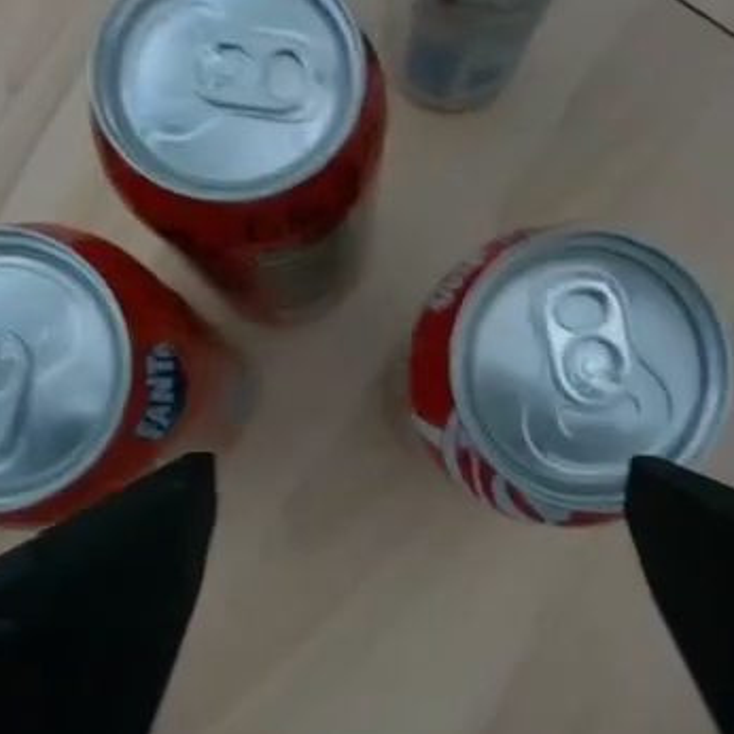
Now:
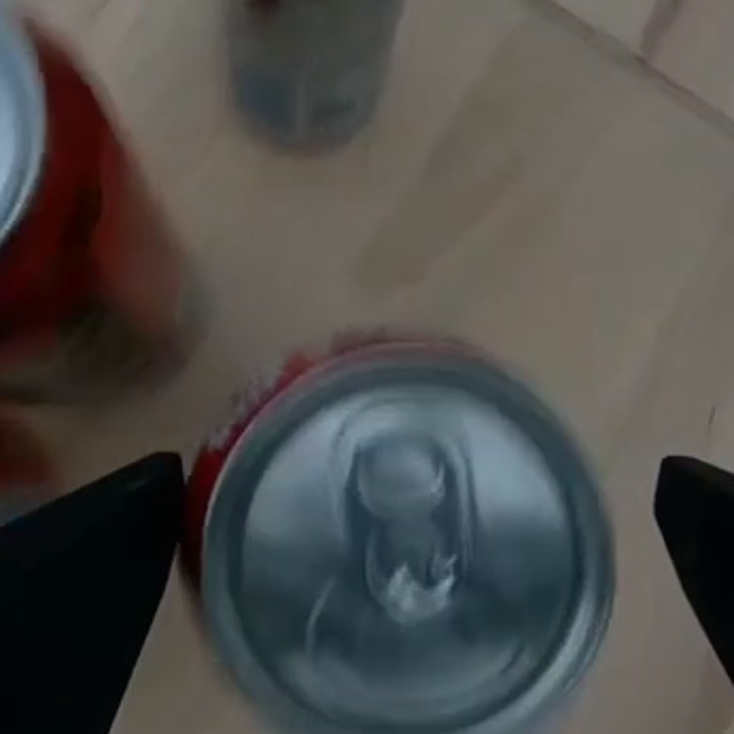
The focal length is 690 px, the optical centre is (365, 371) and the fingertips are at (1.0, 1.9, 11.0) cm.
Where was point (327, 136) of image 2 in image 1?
[472, 99]
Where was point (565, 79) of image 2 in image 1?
[681, 58]
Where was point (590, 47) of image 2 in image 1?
[703, 32]
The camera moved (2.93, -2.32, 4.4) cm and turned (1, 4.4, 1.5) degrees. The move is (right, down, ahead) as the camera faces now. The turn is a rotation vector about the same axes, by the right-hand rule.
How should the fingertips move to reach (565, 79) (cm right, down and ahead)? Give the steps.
Same point in image 1: (681, 58)
Lens distortion: small
With the camera's turn undone = (681, 58) rotated by (-1, -4.4, -1.5) degrees = (609, 75)
Shift in x = 609 - 565 = 44 px
Pixels from centre = 609 - 365 = 244 px
Depth = (focal length * move right - pixels from centre * move ahead) / shift = (690 * 2.93 - 244 * 4.4) / 44 = (2021.7 - 1073.6) / 44 = 948.1 / 44 = 21.5 cm
Right of the camera = (x - centre x) * depth / focal length = (565 - 365) * 21.5 / 690 = 6.2 cm
Down from the camera = (y - centre y) * depth / focal length = (79 - 371) * 21.5 / 690 = -9.1 cm
From the fingertips = (right, down, depth) - fingertips = (6.2, -9.1, 21.5) - (1.0, 1.9, 11.0) = (5.2, -11.0, 10.5) cm
Would the fingertips close on that exact spot? no
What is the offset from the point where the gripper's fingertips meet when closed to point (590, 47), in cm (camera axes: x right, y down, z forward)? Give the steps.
Same point in image 1: (703, 32)
Lens distortion: small
With the camera's turn undone = (703, 32) rotated by (-1, -4.4, -1.5) degrees = (629, 50)
Shift in x = 629 - 590 = 39 px
Pixels from centre = 629 - 365 = 264 px
Depth = (focal length * move right - pixels from centre * move ahead) / shift = (690 * 2.93 - 264 * 4.4) / 39 = (2021.7 - 1161.6) / 39 = 860.1 / 39 = 22.1 cm
Right of the camera ~ 7.3 cm
Down from the camera ~ -10.5 cm
From the fingertips = (right, down, depth) - fingertips = (7.3, -10.5, 22.1) - (1.0, 1.9, 11.0) = (6.3, -12.4, 11.1) cm
Would the fingertips close on that exact spot? no
